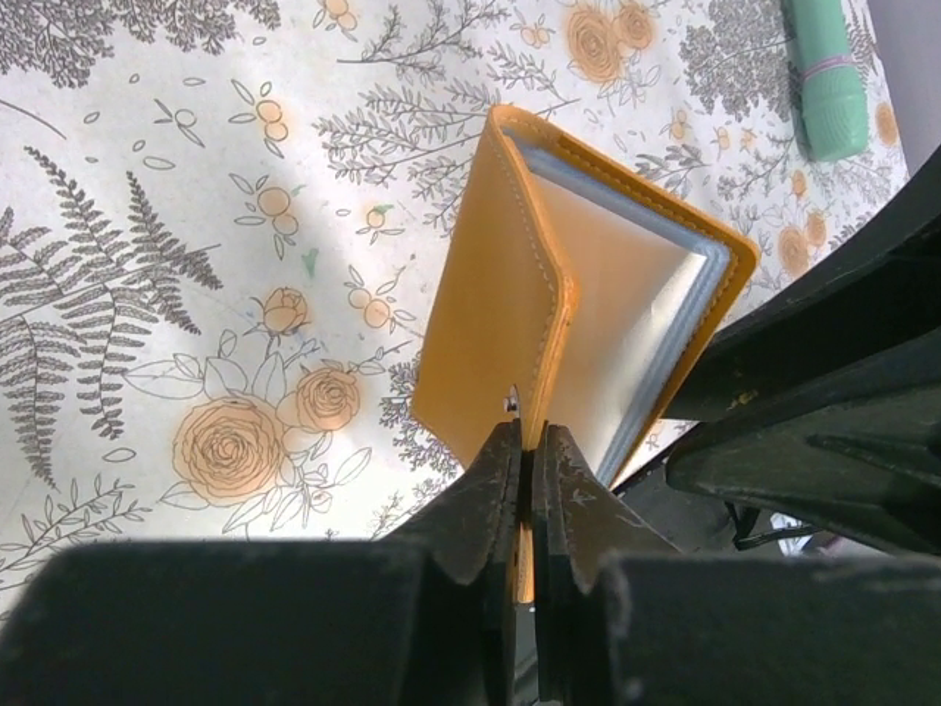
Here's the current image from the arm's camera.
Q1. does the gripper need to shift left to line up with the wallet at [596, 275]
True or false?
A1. False

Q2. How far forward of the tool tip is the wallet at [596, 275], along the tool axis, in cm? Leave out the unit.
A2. 3.1

